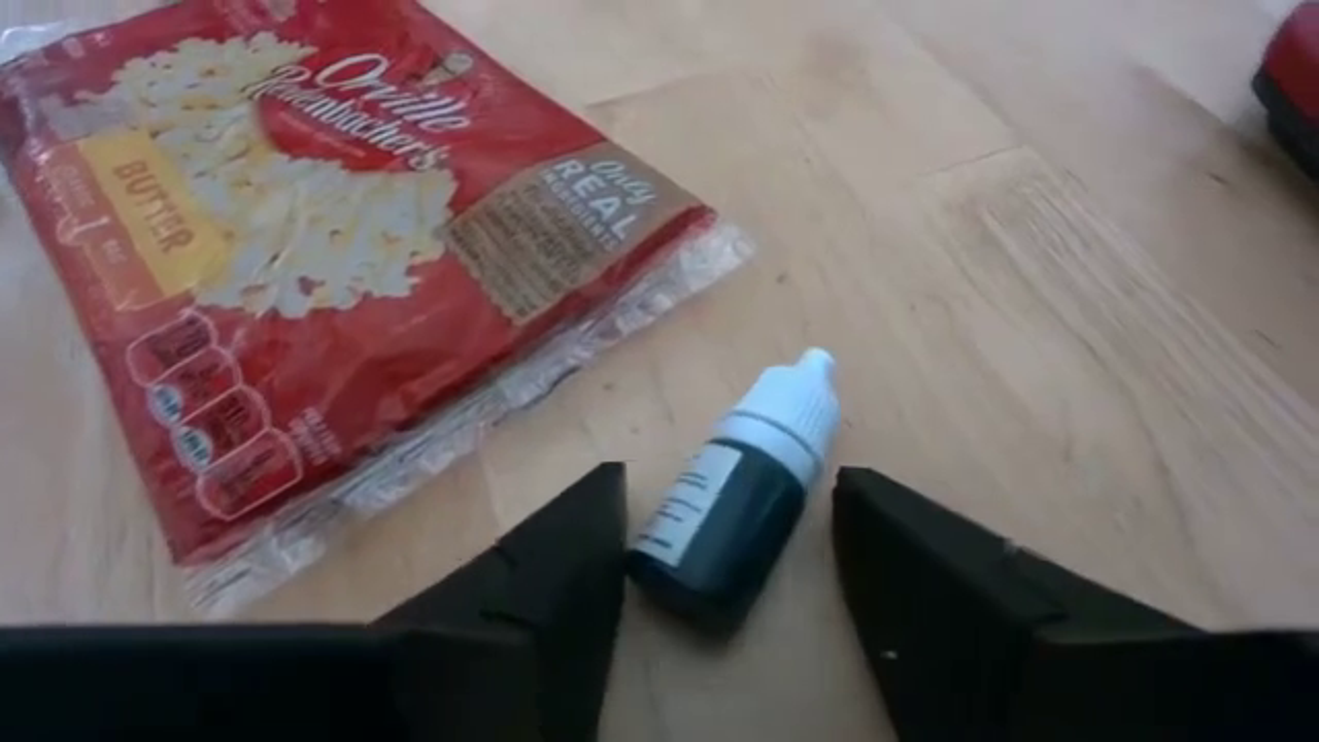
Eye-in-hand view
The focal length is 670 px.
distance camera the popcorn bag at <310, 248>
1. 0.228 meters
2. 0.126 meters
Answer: 2.
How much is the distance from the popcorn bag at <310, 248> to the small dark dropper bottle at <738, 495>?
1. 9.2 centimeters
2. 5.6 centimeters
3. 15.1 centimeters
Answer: 1.
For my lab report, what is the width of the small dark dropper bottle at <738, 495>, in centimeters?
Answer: 1.9 centimeters.
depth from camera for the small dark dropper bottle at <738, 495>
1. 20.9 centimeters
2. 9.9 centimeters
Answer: 2.
